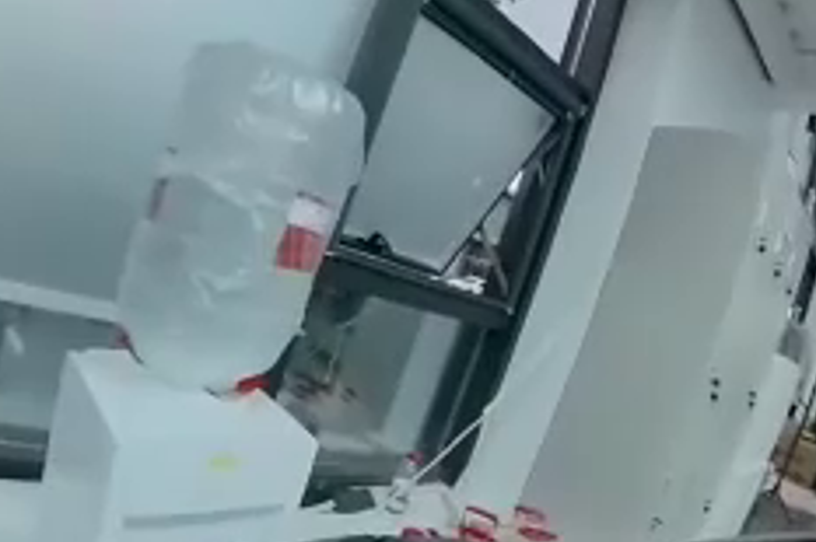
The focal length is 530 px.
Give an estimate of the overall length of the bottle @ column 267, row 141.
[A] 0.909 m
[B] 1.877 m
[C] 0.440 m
[C] 0.440 m
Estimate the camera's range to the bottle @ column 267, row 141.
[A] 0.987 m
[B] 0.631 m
[B] 0.631 m
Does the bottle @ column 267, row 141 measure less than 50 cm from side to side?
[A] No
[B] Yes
[B] Yes
